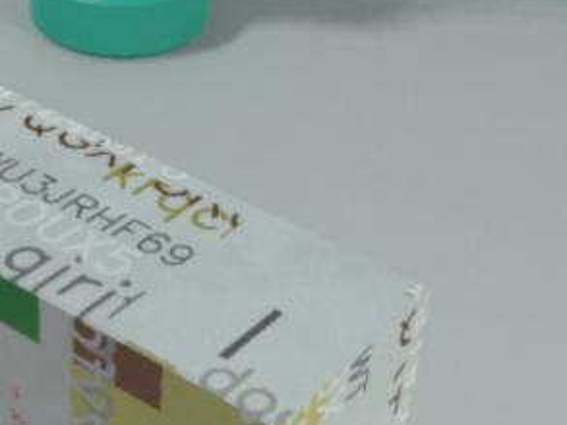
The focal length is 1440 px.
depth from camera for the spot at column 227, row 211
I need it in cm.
About 29.4 cm.
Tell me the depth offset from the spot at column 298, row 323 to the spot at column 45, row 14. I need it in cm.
The spot at column 45, row 14 is 45.4 cm farther back.
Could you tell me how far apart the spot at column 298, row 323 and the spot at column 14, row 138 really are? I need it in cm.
Around 8.4 cm.
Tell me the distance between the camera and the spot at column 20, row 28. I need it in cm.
Close to 73.9 cm.
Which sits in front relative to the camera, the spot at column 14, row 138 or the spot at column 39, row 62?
The spot at column 14, row 138 is nearer the lens.
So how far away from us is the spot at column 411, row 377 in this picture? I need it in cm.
Roughly 29.0 cm from the viewpoint.
